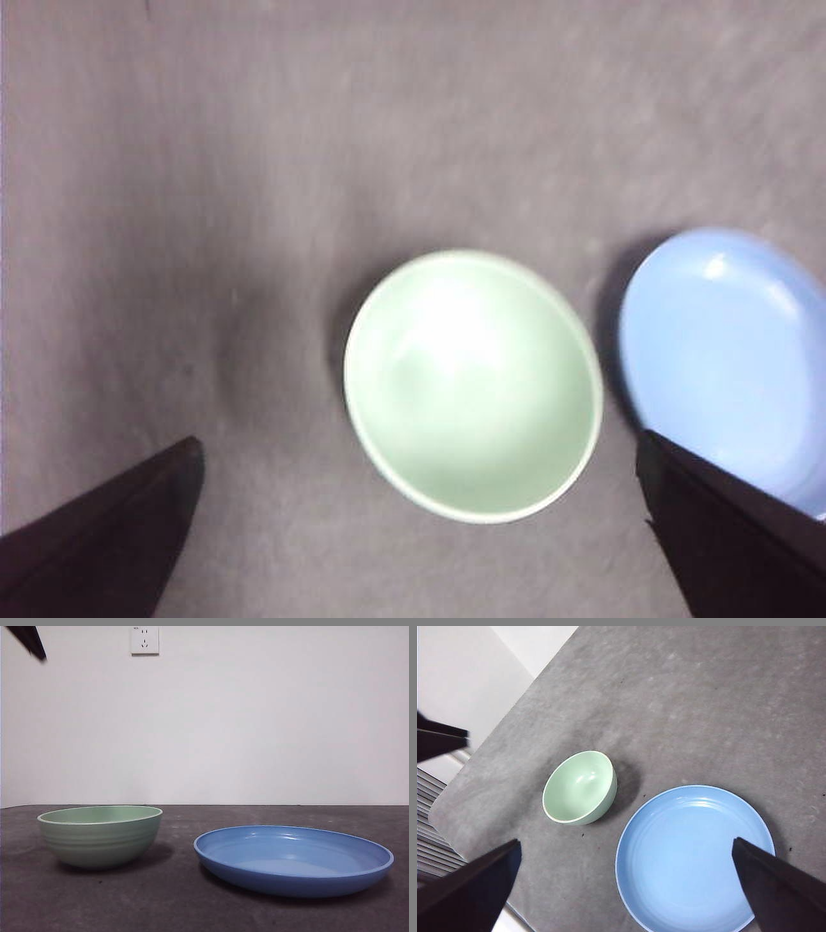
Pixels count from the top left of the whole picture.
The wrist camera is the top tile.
Q1. What's the fingertip-to-target distance if the target is the bowl seen at (473, 384)?
A1. about 228 millimetres

Q2. What forward distance along the gripper's pointing direction separates the fingertips from the plate seen at (723, 362)?
A2. about 264 millimetres

Q3. How much do the fingers need to go left or right to get in line with the plate seen at (723, 362)?
A3. right by 207 millimetres

